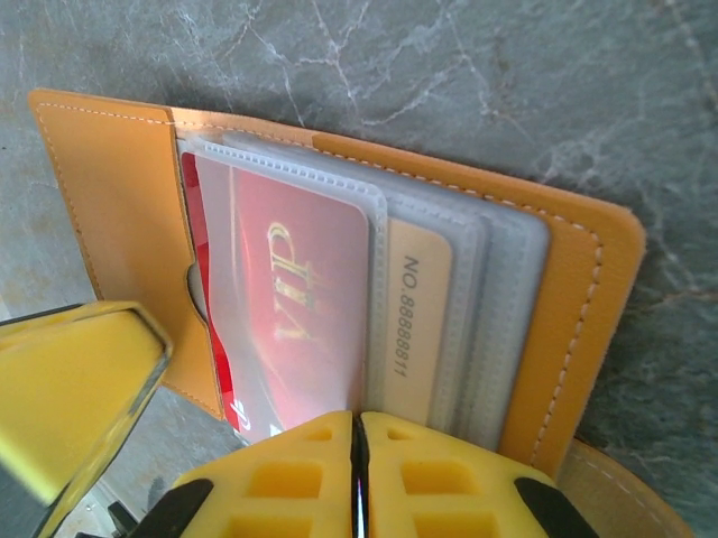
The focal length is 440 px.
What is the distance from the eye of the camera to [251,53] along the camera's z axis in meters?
0.09

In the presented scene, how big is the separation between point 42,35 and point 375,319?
0.17 m

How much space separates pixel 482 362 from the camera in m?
0.07

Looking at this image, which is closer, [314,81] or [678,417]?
[678,417]

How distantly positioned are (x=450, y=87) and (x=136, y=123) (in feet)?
0.27

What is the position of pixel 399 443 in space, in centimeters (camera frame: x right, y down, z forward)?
(0.6, 3.0, 7.4)

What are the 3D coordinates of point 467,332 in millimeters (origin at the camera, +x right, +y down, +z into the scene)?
(16, 10, 68)

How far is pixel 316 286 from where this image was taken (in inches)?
3.34

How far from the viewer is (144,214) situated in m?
0.12

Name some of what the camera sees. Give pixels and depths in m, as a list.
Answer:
- tan numbered card (419, 318): 0.072 m

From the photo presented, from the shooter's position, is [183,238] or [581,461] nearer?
[581,461]

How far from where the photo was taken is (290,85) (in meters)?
0.09

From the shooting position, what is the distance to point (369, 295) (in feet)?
0.25

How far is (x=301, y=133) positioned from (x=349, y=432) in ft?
0.18

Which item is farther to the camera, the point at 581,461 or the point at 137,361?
the point at 137,361

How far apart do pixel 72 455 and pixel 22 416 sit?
0.043ft

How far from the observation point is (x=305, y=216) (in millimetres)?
80

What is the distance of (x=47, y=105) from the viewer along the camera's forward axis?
0.410 ft
